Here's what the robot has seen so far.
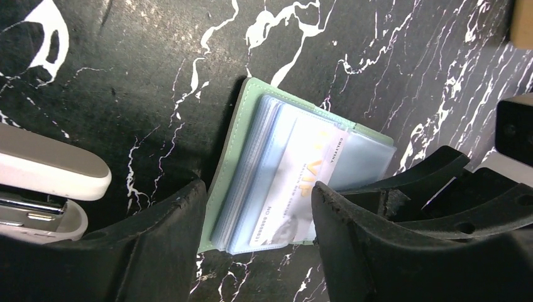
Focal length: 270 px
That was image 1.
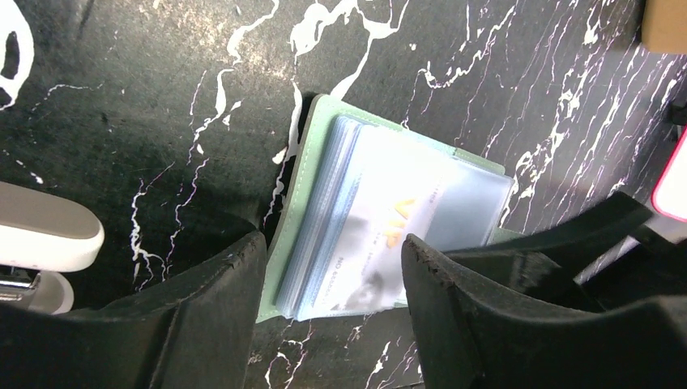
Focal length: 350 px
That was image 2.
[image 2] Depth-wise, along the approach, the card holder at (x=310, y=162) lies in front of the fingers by 2.2 cm.
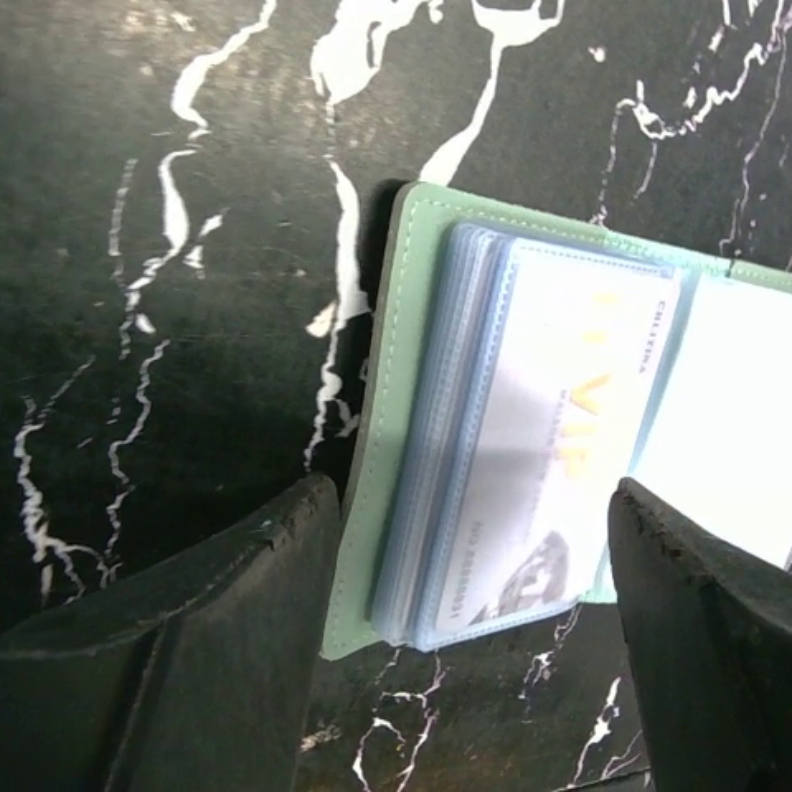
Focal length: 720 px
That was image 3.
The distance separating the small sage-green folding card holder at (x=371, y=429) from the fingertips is 2.3 cm.
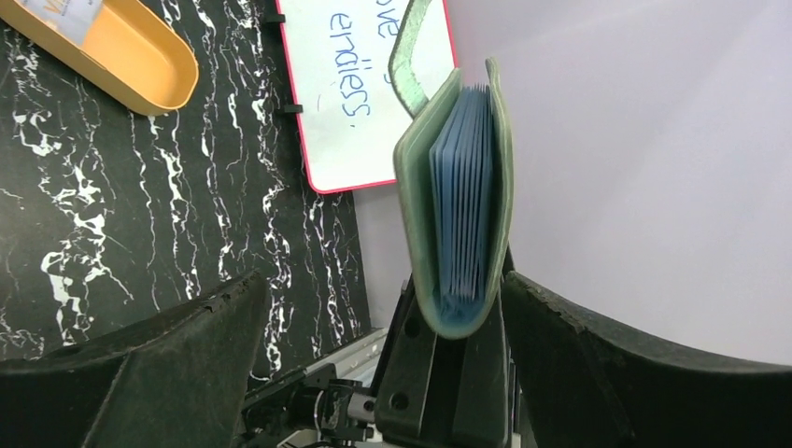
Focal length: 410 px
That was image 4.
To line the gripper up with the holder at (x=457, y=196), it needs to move 2.4 cm right.
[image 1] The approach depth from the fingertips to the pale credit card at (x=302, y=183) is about 1.5 cm.
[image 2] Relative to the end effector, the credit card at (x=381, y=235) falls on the right.
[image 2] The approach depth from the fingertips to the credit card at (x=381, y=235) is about 1.2 cm.
